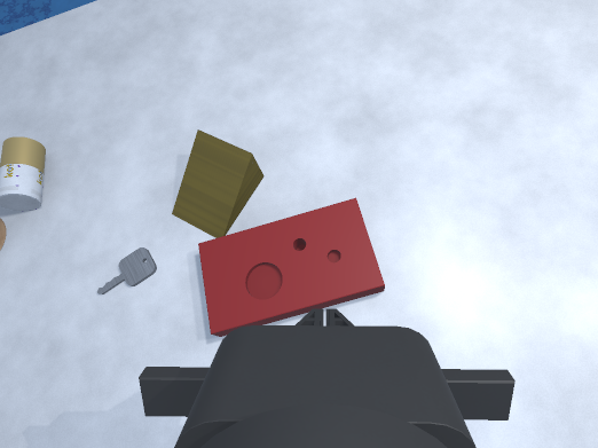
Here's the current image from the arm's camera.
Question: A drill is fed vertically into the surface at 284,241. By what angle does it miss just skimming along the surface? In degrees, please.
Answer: Around 90°.

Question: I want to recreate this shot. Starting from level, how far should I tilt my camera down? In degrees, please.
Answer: Around 65°.

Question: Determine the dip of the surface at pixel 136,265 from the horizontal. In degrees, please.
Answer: Around 1°.

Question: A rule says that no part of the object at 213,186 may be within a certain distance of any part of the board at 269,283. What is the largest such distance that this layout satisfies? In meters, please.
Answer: Around 0.005 m.

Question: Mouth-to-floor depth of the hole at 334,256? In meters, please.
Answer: Around 0.005 m.

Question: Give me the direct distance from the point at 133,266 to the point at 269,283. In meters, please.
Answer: Around 0.122 m.

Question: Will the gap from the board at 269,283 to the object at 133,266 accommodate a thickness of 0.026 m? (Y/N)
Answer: Y.

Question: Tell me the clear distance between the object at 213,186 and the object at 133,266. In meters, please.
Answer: Around 0.036 m.

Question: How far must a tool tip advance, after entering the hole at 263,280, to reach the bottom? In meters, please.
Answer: Around 0.005 m.

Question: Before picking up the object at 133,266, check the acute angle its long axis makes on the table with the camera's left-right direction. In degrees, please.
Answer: Around 33°.

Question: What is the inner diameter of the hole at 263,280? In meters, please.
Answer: Around 0.028 m.

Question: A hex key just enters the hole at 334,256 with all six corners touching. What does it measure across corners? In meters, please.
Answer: Around 0.010 m.

